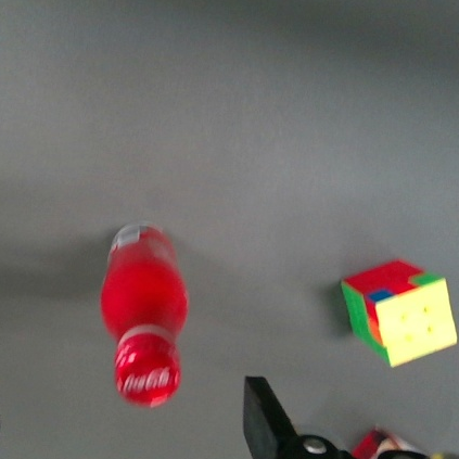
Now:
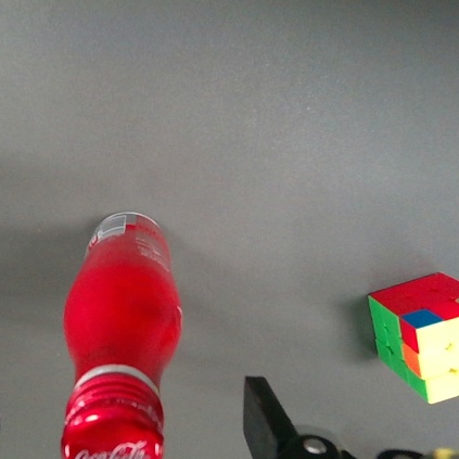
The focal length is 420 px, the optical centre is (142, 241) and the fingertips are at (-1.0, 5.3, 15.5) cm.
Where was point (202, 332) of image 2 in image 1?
[204, 321]
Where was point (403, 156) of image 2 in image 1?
[360, 166]
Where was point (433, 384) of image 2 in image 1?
[393, 350]
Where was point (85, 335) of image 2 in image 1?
[119, 313]
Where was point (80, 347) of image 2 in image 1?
[117, 320]
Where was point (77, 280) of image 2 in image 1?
[107, 276]
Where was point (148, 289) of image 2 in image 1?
[161, 279]
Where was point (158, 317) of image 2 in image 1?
[170, 298]
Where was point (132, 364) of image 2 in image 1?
[157, 323]
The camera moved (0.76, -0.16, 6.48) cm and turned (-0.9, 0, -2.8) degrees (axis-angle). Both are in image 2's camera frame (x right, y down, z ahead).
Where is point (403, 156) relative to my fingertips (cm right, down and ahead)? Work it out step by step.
Match in image 1: (360, 166)
Lens distortion: small
Without the rotation = (360, 166) rotated by (0.9, 0, 2.8) degrees = (364, 170)
Shift in x = 364 − 403 = -39 px
Pixels from centre = 364 − 142 = 222 px
Depth = (focal length × move right − pixels from centre × move ahead) ÷ shift = (420 × 0.76 − 222 × 6.48) ÷ (-39) = (319.2 − 1438.56) ÷ (-39) = -1119.36 ÷ (-39) = 28.7 cm
Right of the camera ≈ 18.0 cm
Down from the camera ≈ -5.9 cm
Offset = (right, down, depth) − fingertips = (18.0, -5.9, 28.7) − (-1.0, 5.3, 15.5) = (19.0, -11.2, 13.2) cm
Between the fingers? no
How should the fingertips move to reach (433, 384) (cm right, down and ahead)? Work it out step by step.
Match in image 1: (393, 350)
Lens distortion: small
Without the rotation = (393, 350) rotated by (0.9, 0, 2.8) degrees = (387, 355)
Shift in x = 387 − 433 = -46 px
Pixels from centre = 387 − 142 = 245 px
Depth = (focal length × move right − pixels from centre × move ahead) ÷ shift = (420 × 0.76 − 245 × 6.48) ÷ (-46) = (319.2 − 1587.6) ÷ (-46) = -1268.4 ÷ (-46) = 27.6 cm
Right of the camera ≈ 19.4 cm
Down from the camera ≈ 9.6 cm
Offset = (right, down, depth) − fingertips = (19.4, 9.6, 27.6) − (-1.0, 5.3, 15.5) = (20.4, 4.3, 12.1) cm
Between the fingers? no
